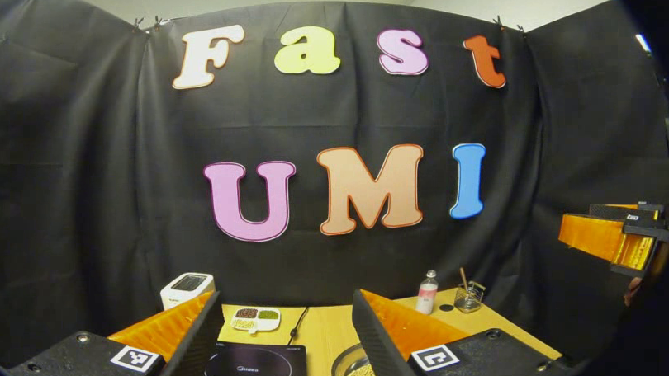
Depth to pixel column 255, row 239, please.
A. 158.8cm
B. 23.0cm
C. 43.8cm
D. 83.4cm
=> D. 83.4cm
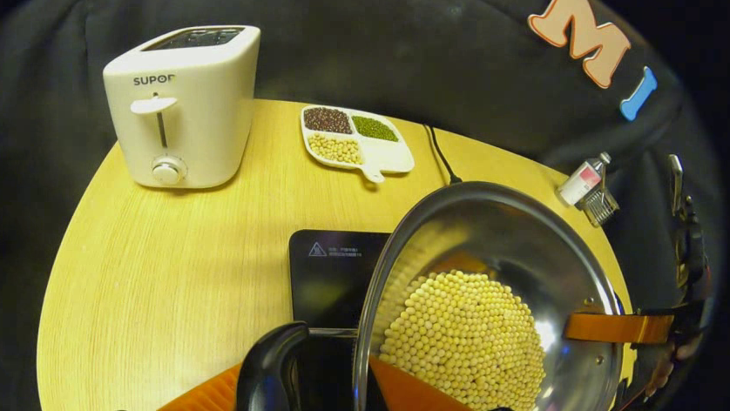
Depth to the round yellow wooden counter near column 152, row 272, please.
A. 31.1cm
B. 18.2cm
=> B. 18.2cm
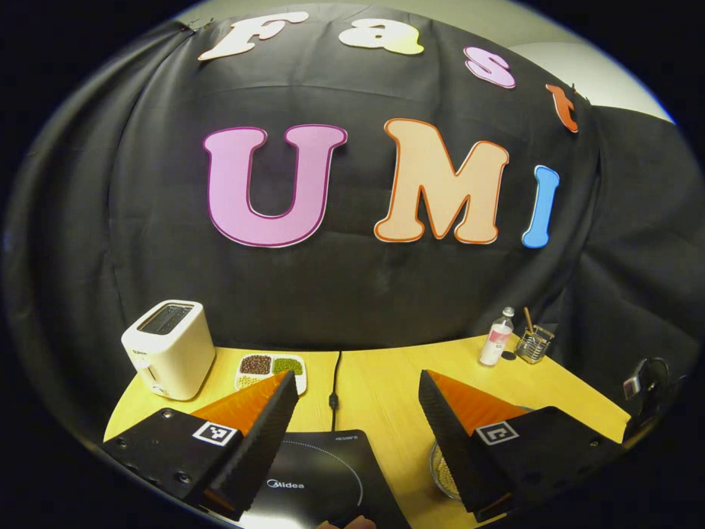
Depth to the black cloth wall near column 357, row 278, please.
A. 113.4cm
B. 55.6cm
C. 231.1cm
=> B. 55.6cm
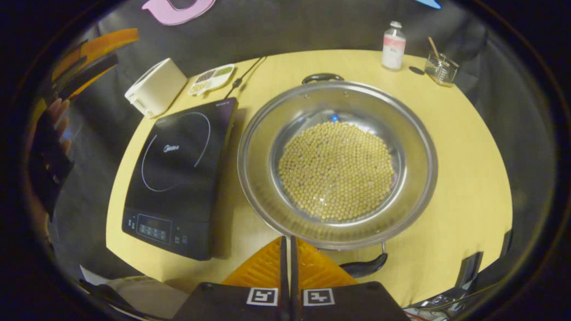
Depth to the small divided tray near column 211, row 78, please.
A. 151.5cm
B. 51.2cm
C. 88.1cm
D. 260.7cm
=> B. 51.2cm
